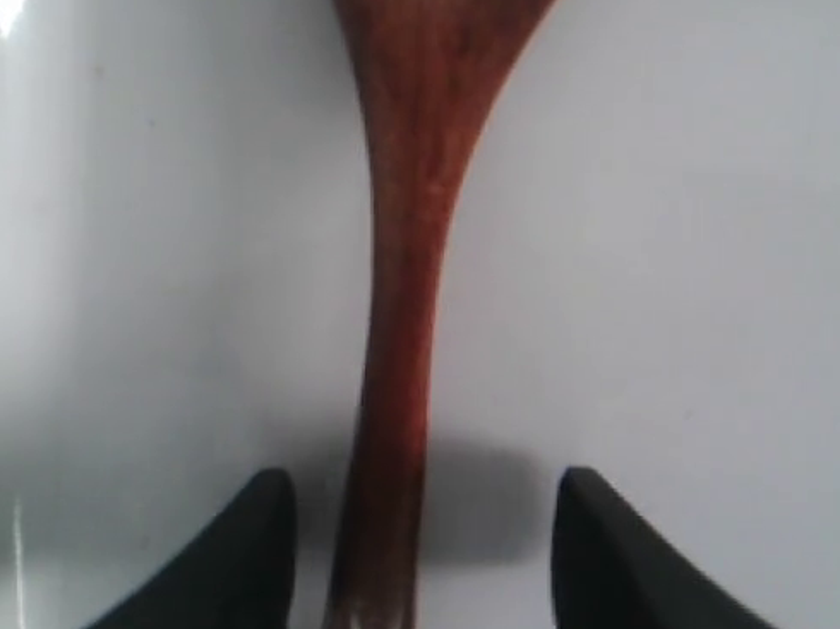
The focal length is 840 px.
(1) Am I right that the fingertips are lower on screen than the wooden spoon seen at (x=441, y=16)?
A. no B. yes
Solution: B
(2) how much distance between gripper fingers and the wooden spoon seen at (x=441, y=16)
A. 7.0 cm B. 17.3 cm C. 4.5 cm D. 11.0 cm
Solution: A
